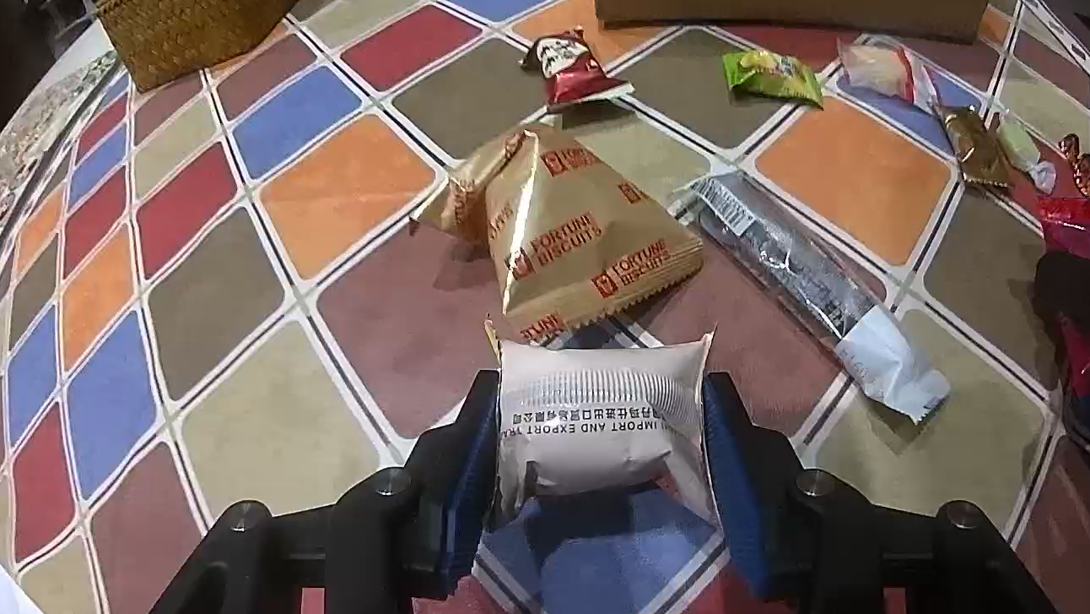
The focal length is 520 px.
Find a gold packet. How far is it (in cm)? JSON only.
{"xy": [577, 245], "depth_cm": 13.4}
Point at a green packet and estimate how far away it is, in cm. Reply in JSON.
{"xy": [756, 69], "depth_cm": 20.0}
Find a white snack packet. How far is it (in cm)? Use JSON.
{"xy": [587, 420], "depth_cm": 9.6}
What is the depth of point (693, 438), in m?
0.10
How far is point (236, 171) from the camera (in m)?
0.21
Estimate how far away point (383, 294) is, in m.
0.16
